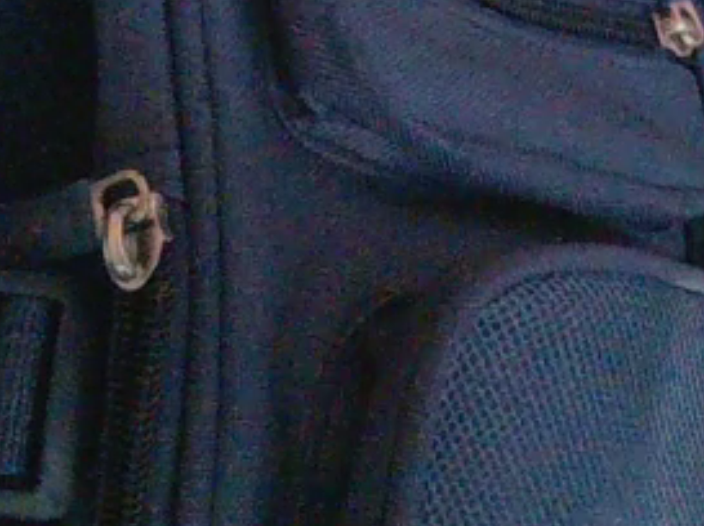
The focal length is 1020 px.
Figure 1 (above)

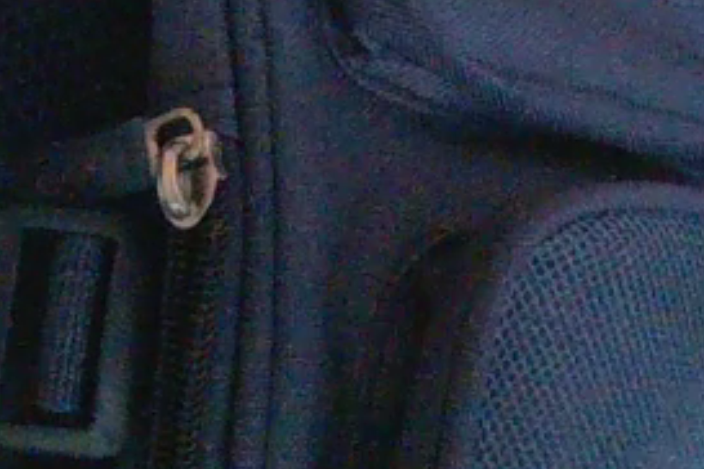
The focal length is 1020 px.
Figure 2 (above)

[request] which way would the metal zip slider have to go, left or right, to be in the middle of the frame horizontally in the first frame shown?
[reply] right
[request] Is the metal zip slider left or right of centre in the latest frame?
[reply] left
